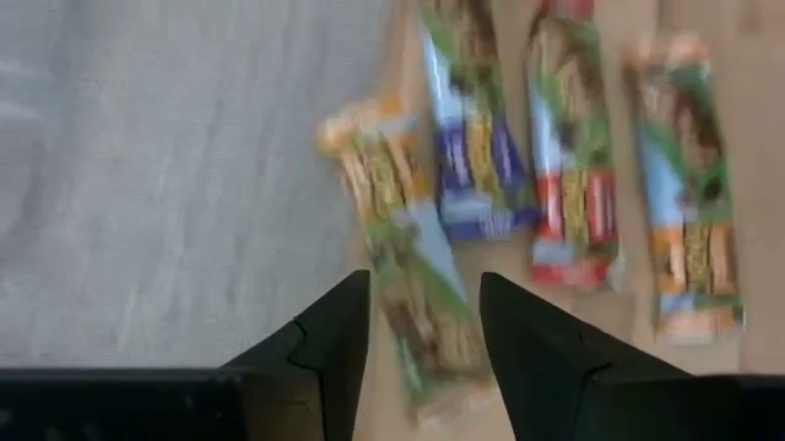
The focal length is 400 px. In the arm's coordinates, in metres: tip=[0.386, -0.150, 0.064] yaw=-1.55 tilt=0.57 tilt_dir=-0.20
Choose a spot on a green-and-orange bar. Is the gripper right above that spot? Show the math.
Green-and-orange bar: pixel (399, 245)
Where the gripper would land: (402, 298)
Offset right in the picture ≈ -0.002 m
Offset up in the picture ≈ 0.021 m
Picture right, in the arm's axes = (cos(yaw), sin(yaw)) = (cos(-1.55), sin(-1.55)) = (0.021, -1.000)
Picture up, in the arm's axes = (-sin(yaw), cos(yaw)) = (1.000, 0.021)
Move = offset right · picture right + offset up · picture up = -0.002 · (0.021, -1.000) + 0.021 · (1.000, 0.021) = (0.021, 0.002) m
New position = tip + move = (0.386, -0.150) + (0.021, 0.002) = (0.407, -0.148) m
Length of the move = √(0.021² + 0.002²) = 0.021 m
Lined up (within 0.02 m)? 0.021 ≥ 0.02, so no
